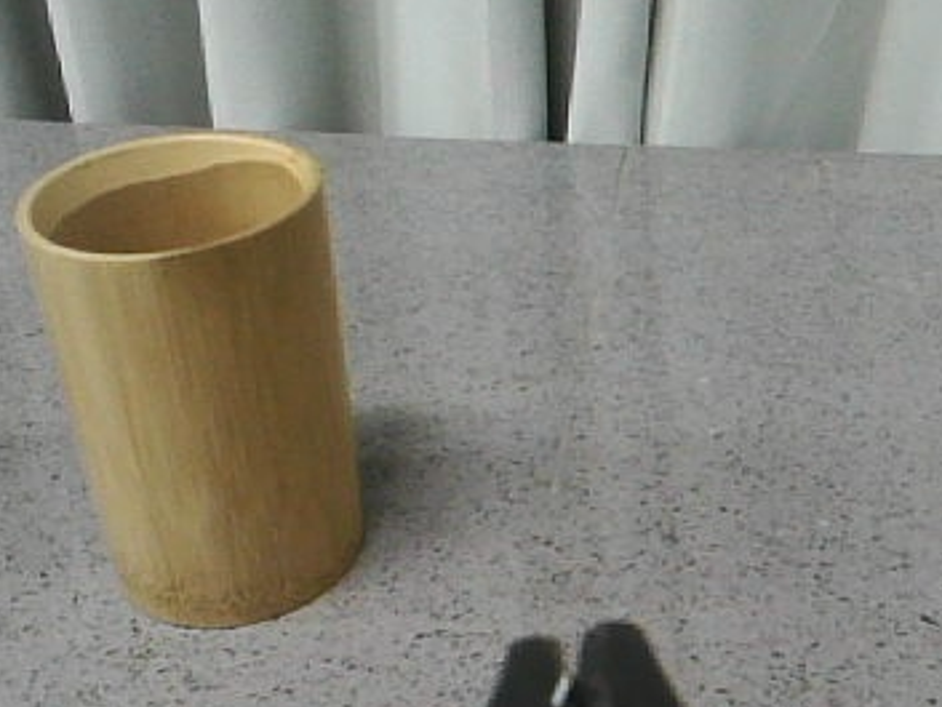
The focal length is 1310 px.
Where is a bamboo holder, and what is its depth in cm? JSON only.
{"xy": [246, 356], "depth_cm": 35.3}
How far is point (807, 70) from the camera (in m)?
0.703
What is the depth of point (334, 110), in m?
0.752
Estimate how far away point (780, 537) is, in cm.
43.2
